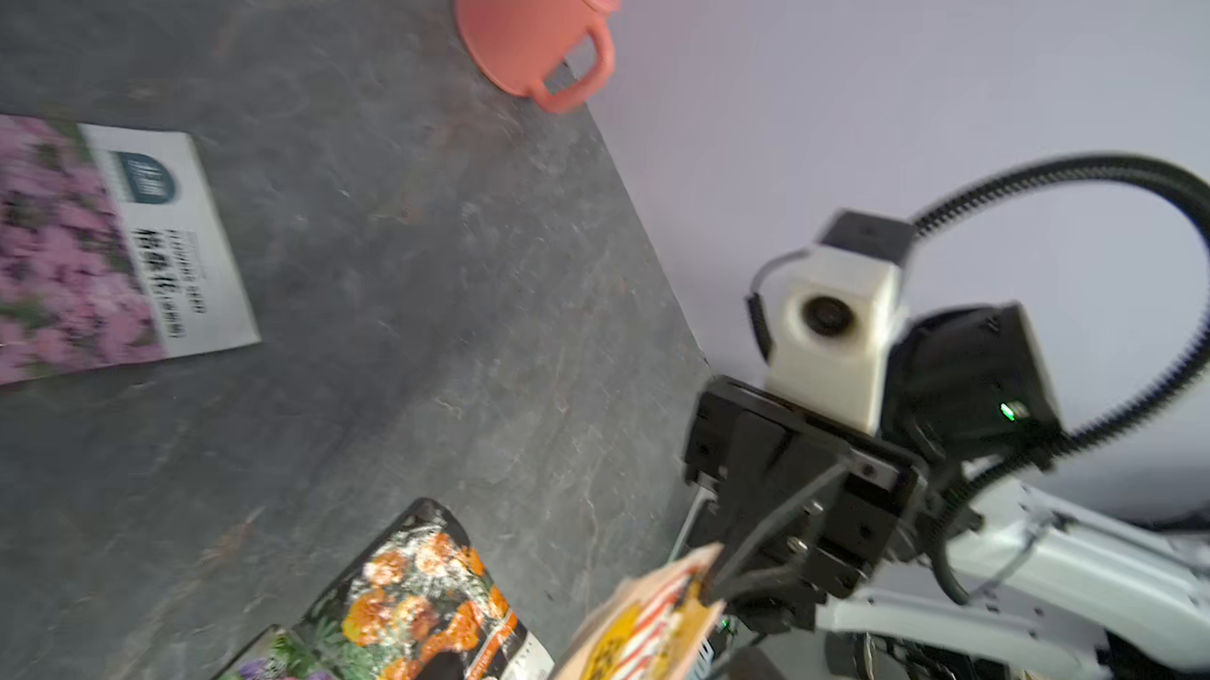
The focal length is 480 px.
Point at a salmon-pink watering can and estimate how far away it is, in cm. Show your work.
Pixel: (518, 25)
Edges: (468, 50), (613, 50)
Size in pixels = 613 - 468 = 145 px
True size ≈ 13.2 cm
Distance from the camera = focal length · true size / size in pixels = 480 · 13.2 / 145 = 43.7 cm
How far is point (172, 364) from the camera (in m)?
0.247
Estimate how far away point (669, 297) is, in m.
0.629
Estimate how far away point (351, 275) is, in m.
0.324
